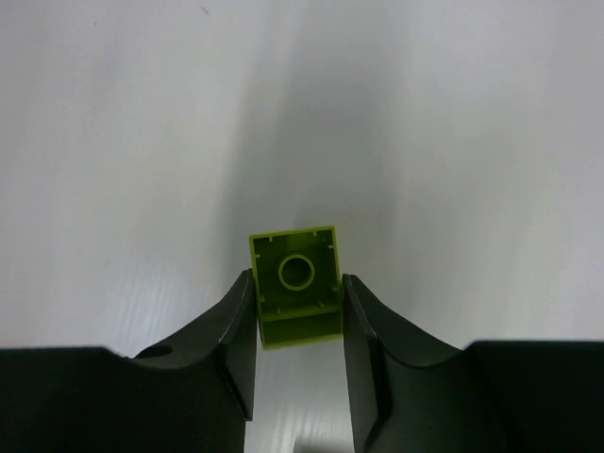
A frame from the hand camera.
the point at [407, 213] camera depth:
17.8 cm.
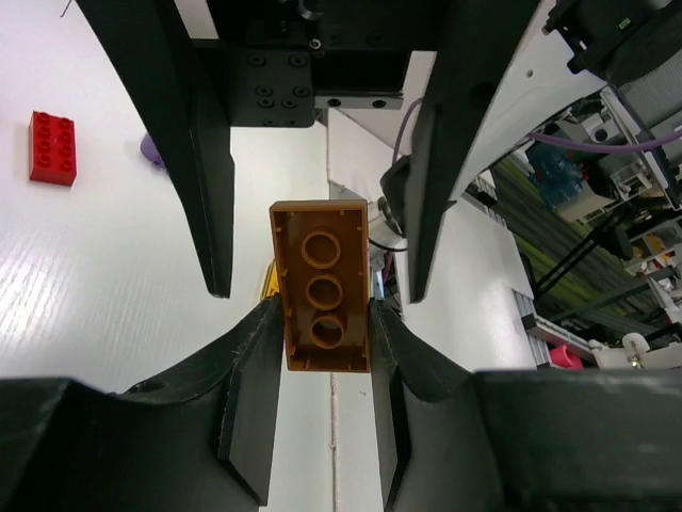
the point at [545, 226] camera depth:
410.4 cm.
